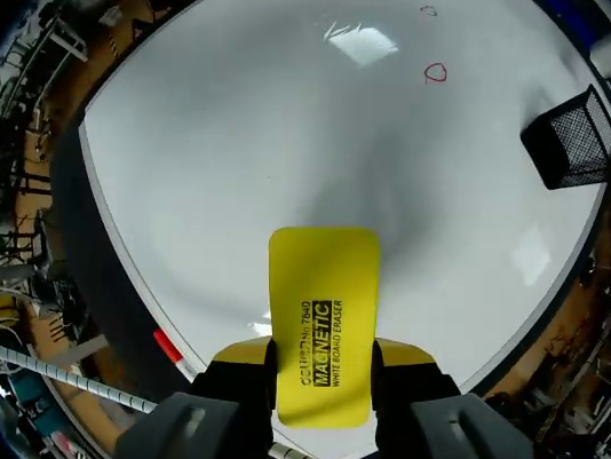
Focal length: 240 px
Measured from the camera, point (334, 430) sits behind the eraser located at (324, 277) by 3.4 in.
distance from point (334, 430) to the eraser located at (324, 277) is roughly 8.0 in
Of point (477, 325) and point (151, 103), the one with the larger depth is point (151, 103).
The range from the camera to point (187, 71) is 7.7 in.
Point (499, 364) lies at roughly 6.3 in from the camera.
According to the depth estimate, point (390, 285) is 6.9 in from the camera.
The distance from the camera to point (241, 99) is 7.4 in.
